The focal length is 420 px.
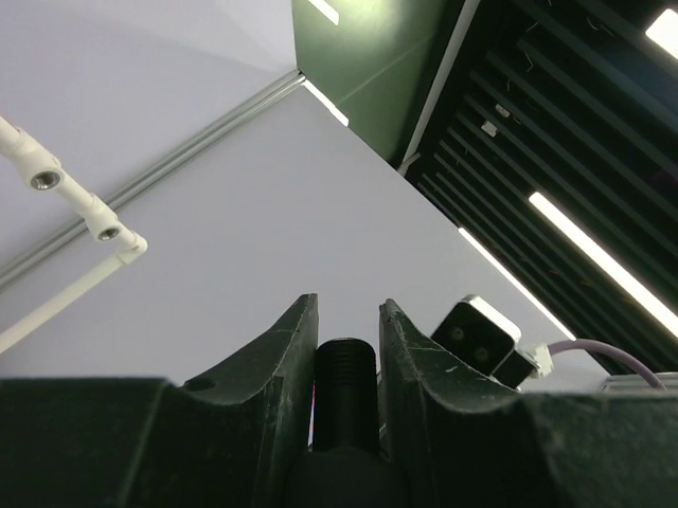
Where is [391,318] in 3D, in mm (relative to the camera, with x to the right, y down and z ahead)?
(14, 18, 120)

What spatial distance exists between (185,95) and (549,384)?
37.76 inches

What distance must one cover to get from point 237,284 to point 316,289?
16.9cm

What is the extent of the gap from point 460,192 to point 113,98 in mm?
2238

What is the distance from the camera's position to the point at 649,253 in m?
1.87

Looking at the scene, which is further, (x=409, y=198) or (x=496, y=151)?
(x=496, y=151)

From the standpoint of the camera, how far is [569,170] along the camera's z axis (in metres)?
1.96

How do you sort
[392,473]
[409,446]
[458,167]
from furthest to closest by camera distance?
1. [458,167]
2. [392,473]
3. [409,446]

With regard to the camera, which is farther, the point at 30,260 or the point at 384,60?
the point at 384,60

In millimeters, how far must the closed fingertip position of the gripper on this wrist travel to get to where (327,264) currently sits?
764

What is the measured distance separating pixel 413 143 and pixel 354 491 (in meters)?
2.58

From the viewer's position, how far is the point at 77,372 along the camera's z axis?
818 mm

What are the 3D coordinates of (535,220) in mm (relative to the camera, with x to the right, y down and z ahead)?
(1069, -191, 2304)

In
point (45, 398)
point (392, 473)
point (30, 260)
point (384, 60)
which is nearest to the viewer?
point (45, 398)

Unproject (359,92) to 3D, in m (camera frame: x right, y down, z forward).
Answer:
(0.065, -0.686, 1.745)

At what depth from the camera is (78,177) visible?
827mm

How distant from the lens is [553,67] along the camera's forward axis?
1605 millimetres

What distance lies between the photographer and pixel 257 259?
0.91m

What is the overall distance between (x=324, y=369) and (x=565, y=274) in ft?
8.57

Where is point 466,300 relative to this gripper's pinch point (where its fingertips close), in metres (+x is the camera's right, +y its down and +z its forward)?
(0.073, 0.008, 0.100)

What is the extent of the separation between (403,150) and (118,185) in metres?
1.98

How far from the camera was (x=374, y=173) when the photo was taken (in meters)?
0.98

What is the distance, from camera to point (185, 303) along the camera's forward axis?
873 mm

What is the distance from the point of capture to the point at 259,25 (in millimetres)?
840

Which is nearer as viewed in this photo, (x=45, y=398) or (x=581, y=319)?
(x=45, y=398)

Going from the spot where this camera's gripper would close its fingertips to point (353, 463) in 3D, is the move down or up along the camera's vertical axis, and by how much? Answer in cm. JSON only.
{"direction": "down", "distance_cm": 3.0}

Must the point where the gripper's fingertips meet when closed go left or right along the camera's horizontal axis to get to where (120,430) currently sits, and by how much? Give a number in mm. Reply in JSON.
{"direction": "left", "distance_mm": 18}
